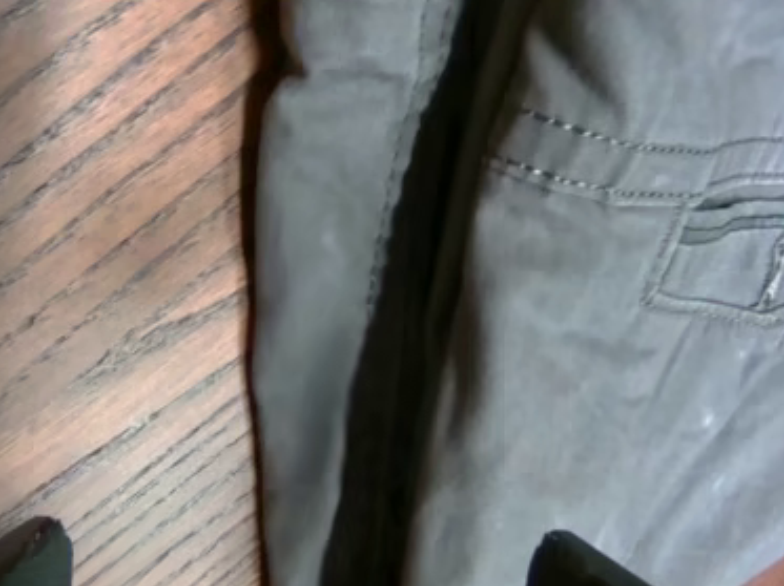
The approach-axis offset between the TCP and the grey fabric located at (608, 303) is 4.2 centimeters.
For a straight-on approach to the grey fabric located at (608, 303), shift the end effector 5.6 centimeters right and 1.9 centimeters up.
